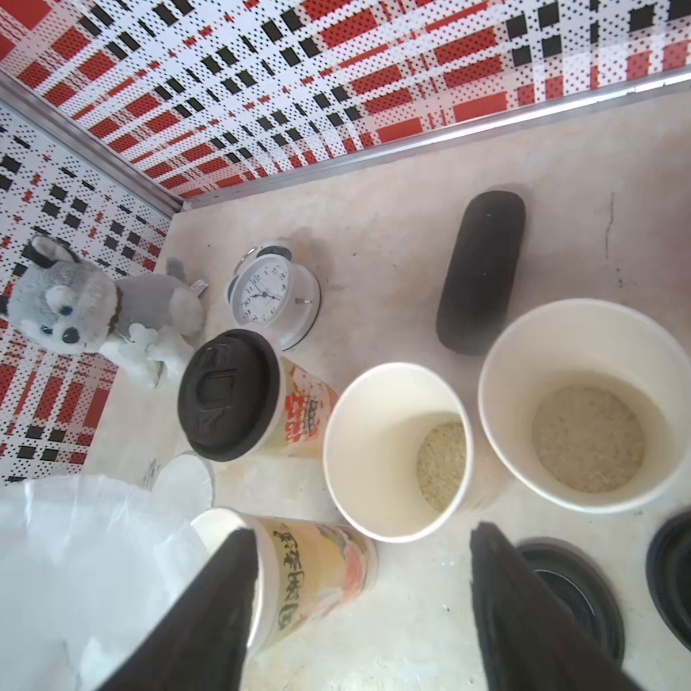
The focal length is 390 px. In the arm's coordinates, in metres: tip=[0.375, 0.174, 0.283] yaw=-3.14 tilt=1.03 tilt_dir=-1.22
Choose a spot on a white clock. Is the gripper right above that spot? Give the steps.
White clock: at (271, 293)
Going straight down, the gripper lands at: (528, 556)
Error right in the image ≈ -0.254 m
Error up in the image ≈ 0.276 m
Image right, in the arm's axes = (cos(yaw), sin(yaw)) = (cos(-3.14), sin(-3.14)) = (-1.000, -0.002)
Image up, in the arm's axes = (-sin(yaw), cos(yaw)) = (0.002, -1.000)
Move = error right * image right + error up * image up = -0.254 * (-1.000, -0.002) + 0.276 * (0.002, -1.000) = (0.255, -0.275) m
Target = tip + move = (0.375, 0.174) + (0.255, -0.275) = (0.630, -0.101) m
Distance to move = sqrt(0.255^2 + (-0.275)^2) = 0.375 m
Lined up (within 0.02 m)? 0.375 >= 0.02, so no
